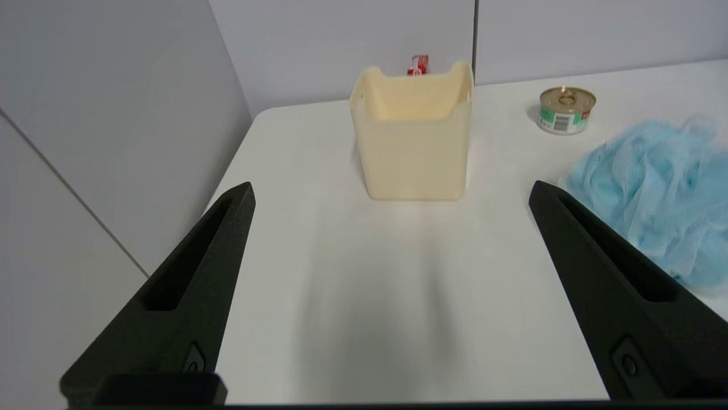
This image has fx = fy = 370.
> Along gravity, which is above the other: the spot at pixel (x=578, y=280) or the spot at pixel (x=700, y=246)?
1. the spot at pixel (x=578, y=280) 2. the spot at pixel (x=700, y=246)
1. the spot at pixel (x=578, y=280)
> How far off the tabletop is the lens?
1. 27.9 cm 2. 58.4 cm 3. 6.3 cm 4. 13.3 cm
1. 27.9 cm
